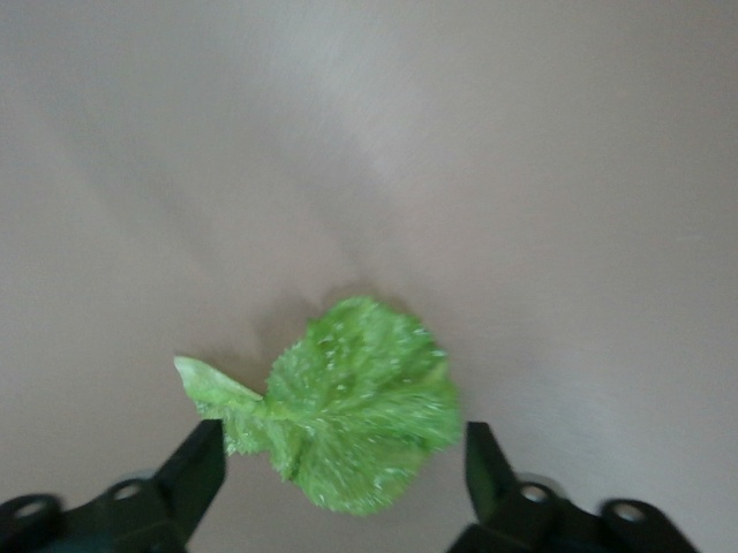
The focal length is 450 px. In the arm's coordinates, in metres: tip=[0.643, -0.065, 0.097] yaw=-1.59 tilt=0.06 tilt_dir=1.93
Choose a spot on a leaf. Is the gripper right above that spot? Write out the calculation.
Leaf: at (352, 396)
Going straight down, the gripper lands at: (364, 371)
Error right in the picture ≈ -0.008 m
Error up in the picture ≈ -0.015 m
Picture right, in the arm's axes = (cos(yaw), sin(yaw)) = (cos(-1.59), sin(-1.59)) = (-0.019, -1.000)
Picture up, in the arm's axes = (-sin(yaw), cos(yaw)) = (1.000, -0.019)
Move = error right * picture right + error up * picture up = -0.008 * (-0.019, -1.000) + (-0.015) * (1.000, -0.019) = (-0.015, 0.008) m
Goal = tip + move = (0.643, -0.065) + (-0.015, 0.008) = (0.628, -0.057) m
Distance to move = sqrt((-0.015)^2 + 0.008^2) = 0.017 m
Lined up (within 0.02 m)? 0.017 < 0.02, so yes
